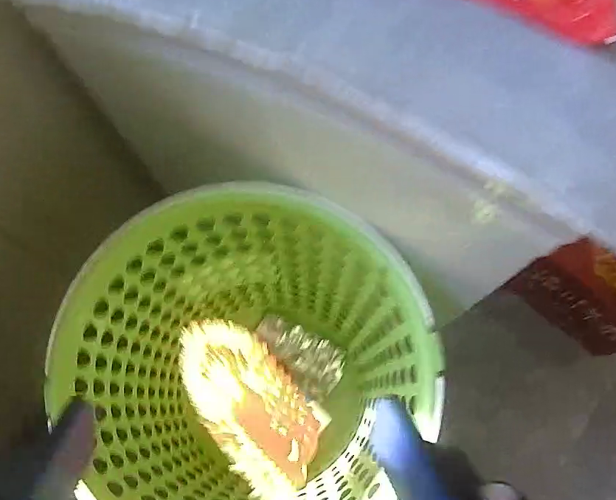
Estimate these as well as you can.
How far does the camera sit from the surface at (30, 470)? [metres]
approximately 0.068 metres
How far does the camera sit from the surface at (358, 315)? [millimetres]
approximately 405 millimetres
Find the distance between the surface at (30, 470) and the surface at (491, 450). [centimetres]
approximately 85.1 centimetres
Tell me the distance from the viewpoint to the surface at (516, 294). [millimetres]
approximately 833 millimetres
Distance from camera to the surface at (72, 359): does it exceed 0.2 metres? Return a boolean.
true
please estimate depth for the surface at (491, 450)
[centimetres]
approximately 74.4 centimetres
